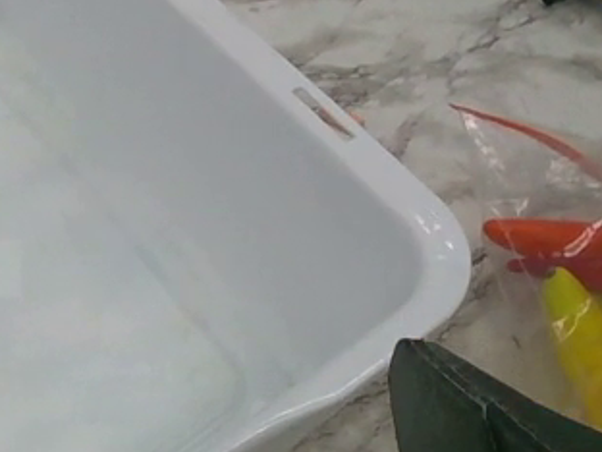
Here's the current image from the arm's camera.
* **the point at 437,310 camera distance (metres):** 0.33
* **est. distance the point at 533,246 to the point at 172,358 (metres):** 0.21
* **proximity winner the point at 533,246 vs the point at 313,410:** point at 313,410
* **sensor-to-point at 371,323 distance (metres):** 0.39
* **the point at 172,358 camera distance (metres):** 0.46
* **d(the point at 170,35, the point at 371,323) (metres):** 0.18
